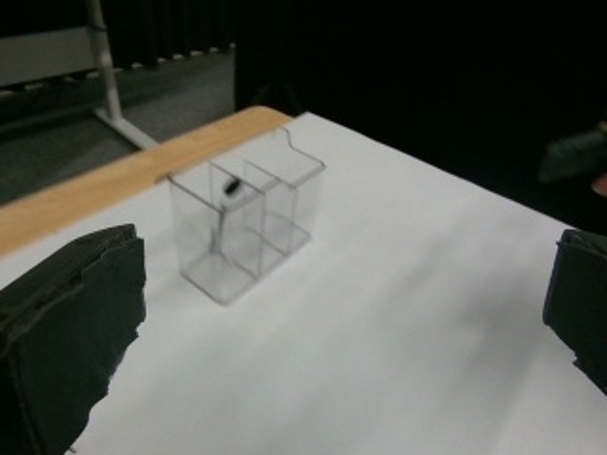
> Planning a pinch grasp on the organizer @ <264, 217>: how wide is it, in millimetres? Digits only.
134
